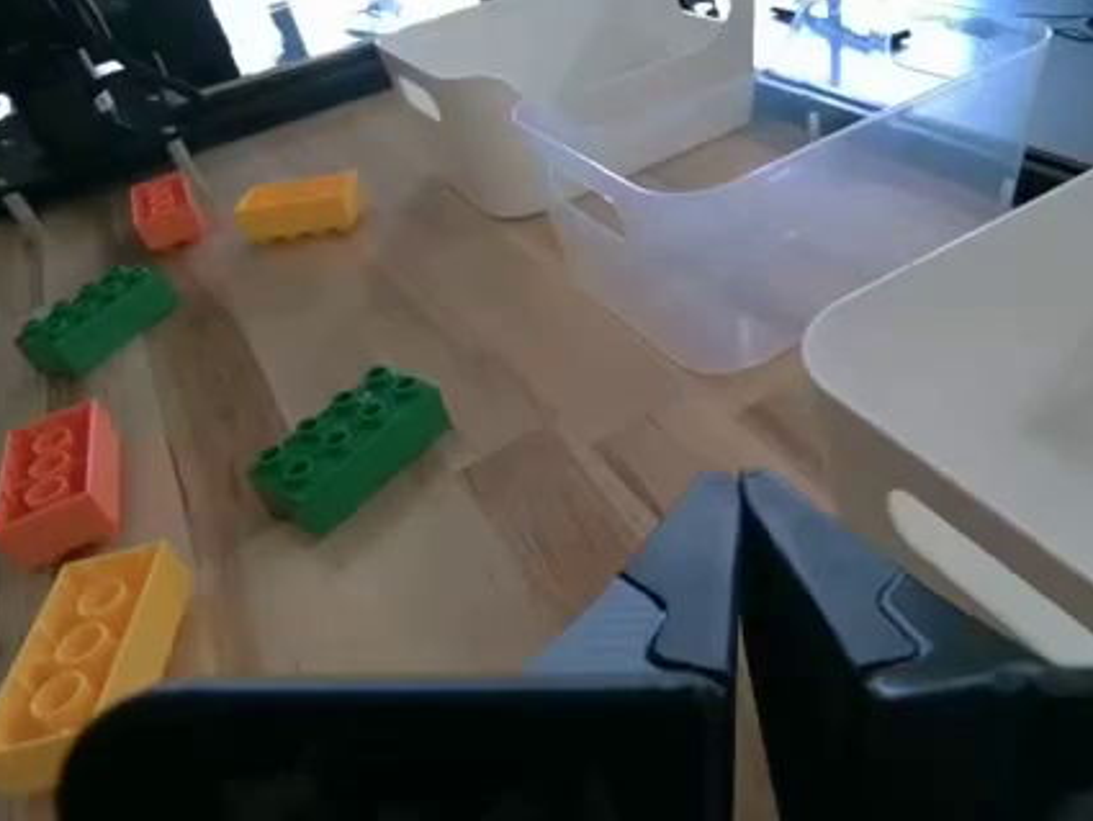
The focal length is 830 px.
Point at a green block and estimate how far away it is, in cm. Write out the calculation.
Pixel: (351, 446)
Edges: (271, 510), (433, 387)
Size in the image = √((433 - 271)² + (510 - 387)²) = 203 px
Actual size ≈ 6.9 cm
Distance = focal length · actual size / size in the image = 830 · 6.9 / 203 = 28.2 cm
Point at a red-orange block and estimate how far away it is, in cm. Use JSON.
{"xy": [55, 516], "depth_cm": 27.8}
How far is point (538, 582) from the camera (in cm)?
25.4
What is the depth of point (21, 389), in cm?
38.6
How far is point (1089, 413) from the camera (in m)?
0.27
